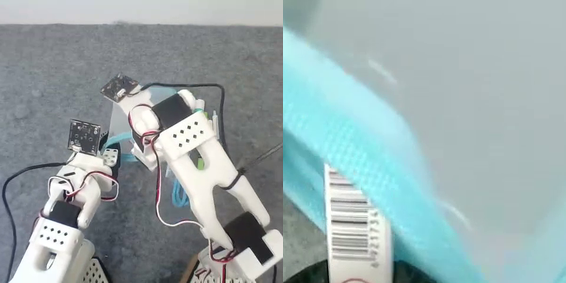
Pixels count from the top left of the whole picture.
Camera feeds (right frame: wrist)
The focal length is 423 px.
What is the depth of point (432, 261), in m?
0.122
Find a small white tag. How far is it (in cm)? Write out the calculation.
Position in the image: (351, 228)
Edge pixels: (327, 256), (392, 253)
Apparent size = √((392 - 327)² + (256 - 253)²) = 65 px
Actual size ≈ 1.8 cm
Distance = focal length × actual size / apparent size = 423 × 1.8 / 65 = 11.7 cm
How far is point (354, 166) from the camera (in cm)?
10.5
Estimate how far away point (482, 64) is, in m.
0.211
